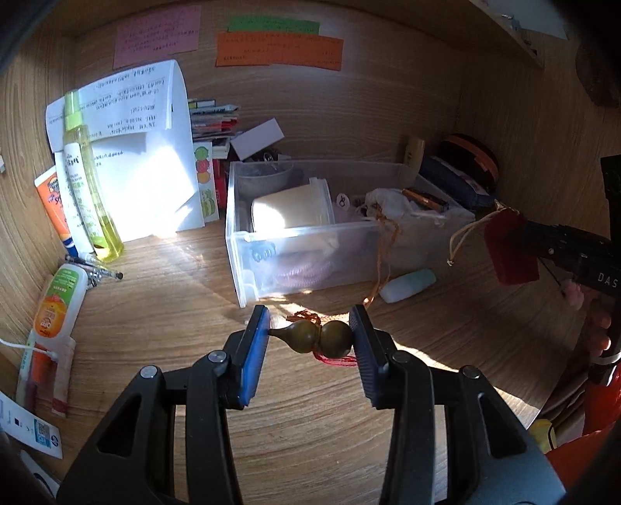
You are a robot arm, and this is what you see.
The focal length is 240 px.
(1) Please report the distance between the lens and pixel (194, 284).
(a) 33.9 cm
(b) 79.8 cm
(c) 22.0 cm
(d) 52.0 cm
Solution: (c) 22.0 cm
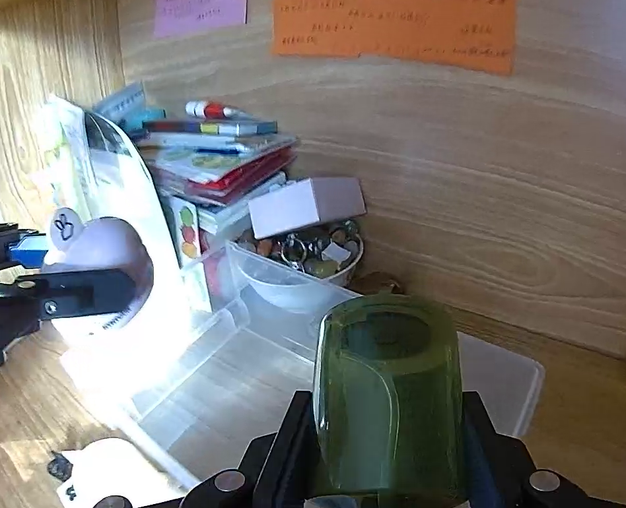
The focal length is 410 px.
(2) Please report the distance between the lens and pixel (597, 344).
(a) 18.9 cm
(b) 28.5 cm
(c) 12.5 cm
(d) 43.1 cm
Solution: (b) 28.5 cm
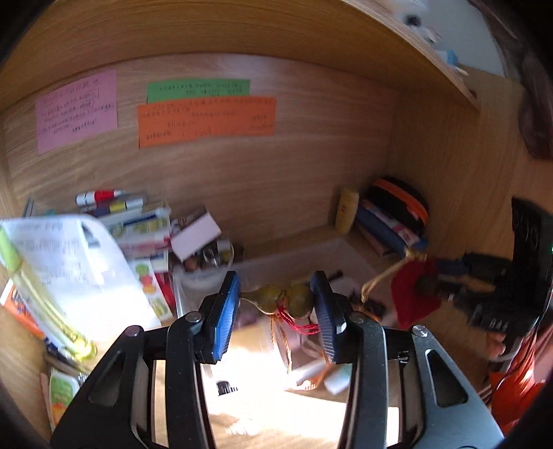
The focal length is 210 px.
(3) Please report the distance between the lens and pixel (221, 77).
(a) 23.8 cm
(b) 97.4 cm
(c) 11.8 cm
(d) 48.1 cm
Solution: (a) 23.8 cm
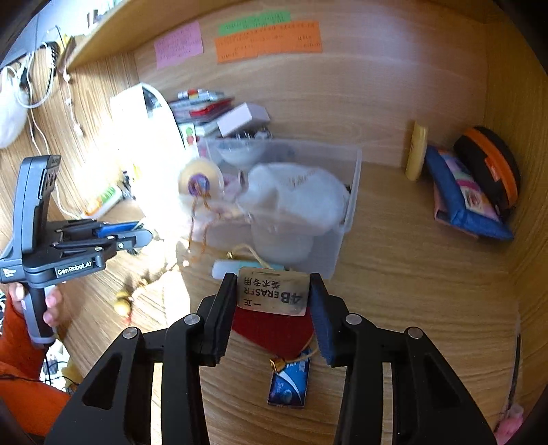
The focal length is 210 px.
(4) Please report the distance between the lens and pixel (319, 106).
(a) 33.5 cm
(b) 69.2 cm
Solution: (a) 33.5 cm
